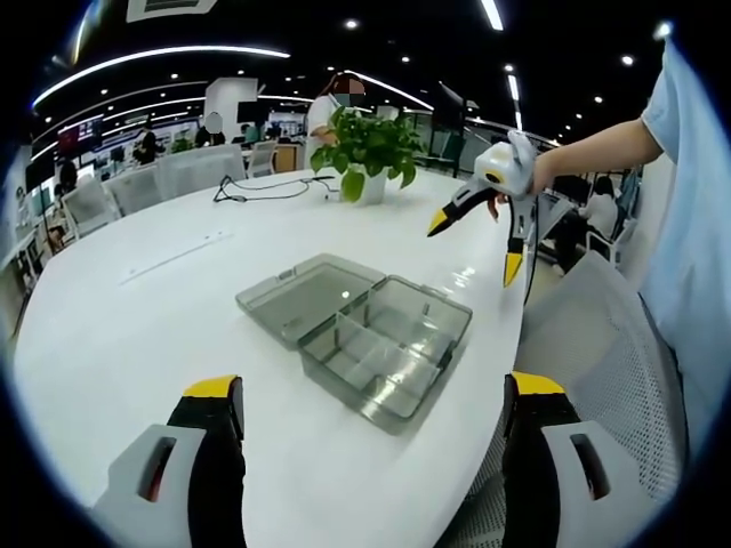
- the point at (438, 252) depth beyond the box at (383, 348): 9 inches
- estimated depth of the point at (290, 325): 9 inches
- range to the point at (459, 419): 7 inches
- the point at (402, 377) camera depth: 9 inches
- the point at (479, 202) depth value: 13 inches
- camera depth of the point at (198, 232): 18 inches
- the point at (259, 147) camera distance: 89 inches
